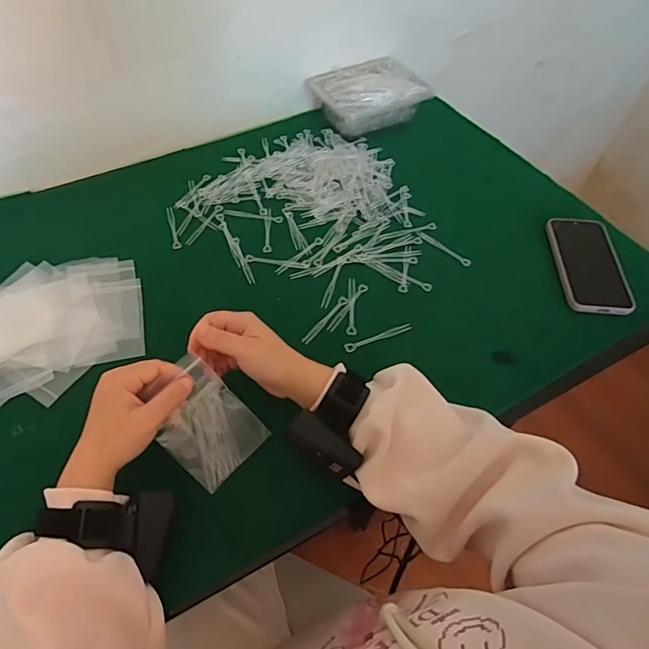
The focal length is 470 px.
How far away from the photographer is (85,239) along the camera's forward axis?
613 mm

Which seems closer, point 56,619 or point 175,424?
point 56,619

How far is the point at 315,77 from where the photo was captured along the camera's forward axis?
2.596 ft

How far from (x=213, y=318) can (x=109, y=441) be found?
14.8 cm

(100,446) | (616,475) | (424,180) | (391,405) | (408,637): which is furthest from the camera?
(616,475)

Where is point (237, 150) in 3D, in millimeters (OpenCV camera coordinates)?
(-139, -274, 752)

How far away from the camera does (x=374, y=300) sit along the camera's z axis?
0.60 metres

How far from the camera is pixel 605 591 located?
0.876 ft

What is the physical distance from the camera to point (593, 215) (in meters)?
0.70

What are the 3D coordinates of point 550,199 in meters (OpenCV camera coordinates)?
(0.326, -0.180, 0.719)

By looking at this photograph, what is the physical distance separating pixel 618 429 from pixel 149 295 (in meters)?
1.28

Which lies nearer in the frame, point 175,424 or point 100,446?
point 100,446

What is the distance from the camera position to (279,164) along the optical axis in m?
0.73

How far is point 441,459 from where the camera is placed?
42.2 centimetres

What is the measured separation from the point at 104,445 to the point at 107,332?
192 mm

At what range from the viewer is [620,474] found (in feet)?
4.20

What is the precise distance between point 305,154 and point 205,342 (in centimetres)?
42.9

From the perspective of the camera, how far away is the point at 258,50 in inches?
29.58

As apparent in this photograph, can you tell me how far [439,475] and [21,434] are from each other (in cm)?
40.9

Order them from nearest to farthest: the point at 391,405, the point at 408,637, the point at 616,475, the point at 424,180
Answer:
1. the point at 408,637
2. the point at 391,405
3. the point at 424,180
4. the point at 616,475

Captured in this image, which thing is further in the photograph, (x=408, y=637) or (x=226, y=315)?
(x=226, y=315)

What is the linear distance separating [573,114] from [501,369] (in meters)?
1.24

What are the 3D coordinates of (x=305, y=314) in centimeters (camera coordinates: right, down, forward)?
(-2.4, -1.2, 57.5)
